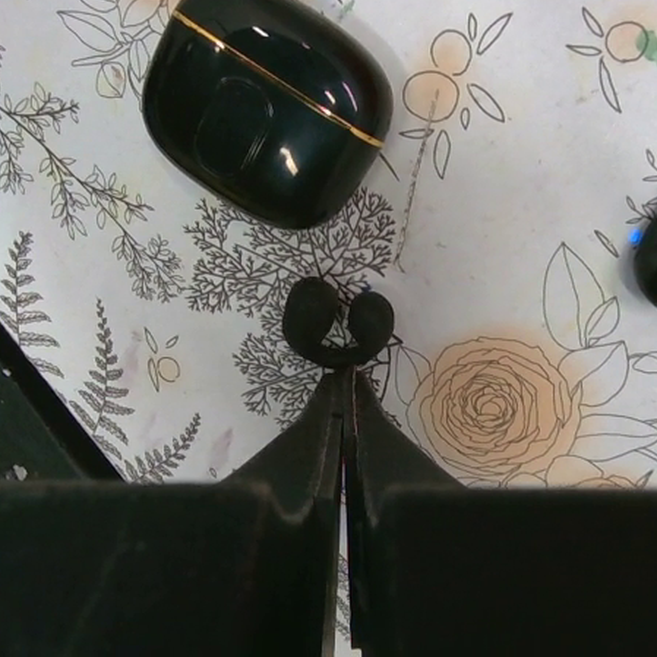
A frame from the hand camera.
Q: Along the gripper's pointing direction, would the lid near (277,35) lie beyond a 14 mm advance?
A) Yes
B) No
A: A)
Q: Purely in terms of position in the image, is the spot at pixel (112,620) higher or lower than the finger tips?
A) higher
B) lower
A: B)
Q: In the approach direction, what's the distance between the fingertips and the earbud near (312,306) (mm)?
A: 12 mm
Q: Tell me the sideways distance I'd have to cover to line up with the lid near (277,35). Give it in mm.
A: Left: 14 mm
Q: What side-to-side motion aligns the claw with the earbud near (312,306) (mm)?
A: Left: 8 mm
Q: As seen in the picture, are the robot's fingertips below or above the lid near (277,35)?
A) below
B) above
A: A)
